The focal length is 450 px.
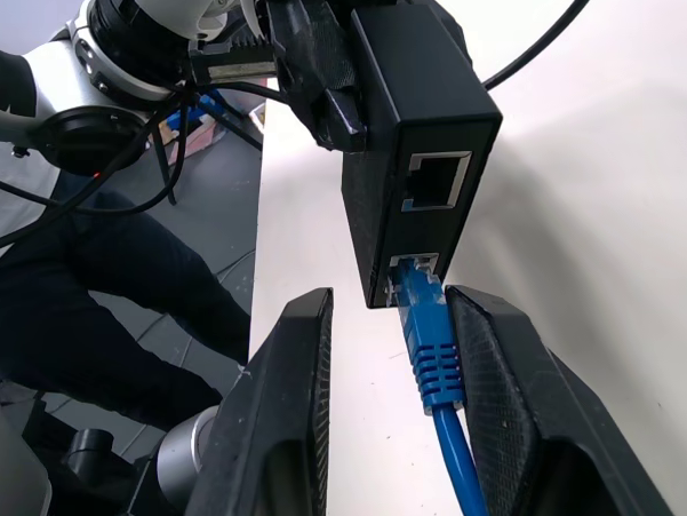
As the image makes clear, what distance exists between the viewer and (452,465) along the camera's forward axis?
0.081m

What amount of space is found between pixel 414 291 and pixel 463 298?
0.046 ft

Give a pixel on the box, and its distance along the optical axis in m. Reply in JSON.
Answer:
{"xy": [412, 122], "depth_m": 0.079}

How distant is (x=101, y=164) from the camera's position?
0.878ft

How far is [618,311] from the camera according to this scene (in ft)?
0.584

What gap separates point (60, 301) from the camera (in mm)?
681

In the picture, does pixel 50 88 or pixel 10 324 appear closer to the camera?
pixel 50 88

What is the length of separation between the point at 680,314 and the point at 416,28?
149 millimetres

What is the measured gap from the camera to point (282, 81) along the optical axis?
113 mm

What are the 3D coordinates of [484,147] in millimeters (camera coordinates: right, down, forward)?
(26, -21, 85)

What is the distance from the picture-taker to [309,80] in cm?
9.8

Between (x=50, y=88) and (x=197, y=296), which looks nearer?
(x=50, y=88)

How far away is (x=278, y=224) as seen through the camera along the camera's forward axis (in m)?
0.323

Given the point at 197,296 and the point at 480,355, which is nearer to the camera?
the point at 480,355

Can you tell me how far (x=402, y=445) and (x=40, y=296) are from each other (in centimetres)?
67.1

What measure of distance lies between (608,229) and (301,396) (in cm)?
19.3

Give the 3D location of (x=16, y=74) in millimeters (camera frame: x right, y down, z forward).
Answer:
(-168, -94, 230)

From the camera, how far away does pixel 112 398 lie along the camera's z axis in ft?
2.527
